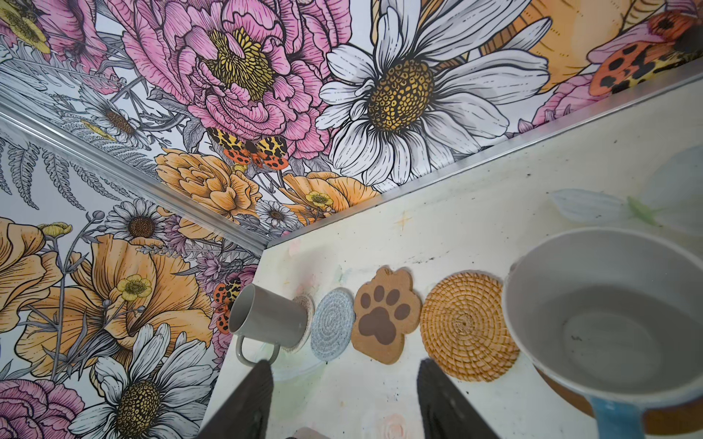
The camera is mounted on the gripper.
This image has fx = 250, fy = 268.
1. Point (x=532, y=62) closer than point (x=614, y=310)?
no
2. I'd like the distance from the camera to point (x=231, y=319).
about 43.2 centimetres
3. Quick one: how much further out is point (x=84, y=261) than point (x=621, y=212)?
about 33.0 centimetres
4. camera to point (x=215, y=168) distance pls
about 56.4 centimetres
5. Camera-to-point (x=265, y=197) range?
about 61.8 centimetres
6. Q: distance between point (x=621, y=212) and point (x=215, y=168)?
about 65.5 centimetres
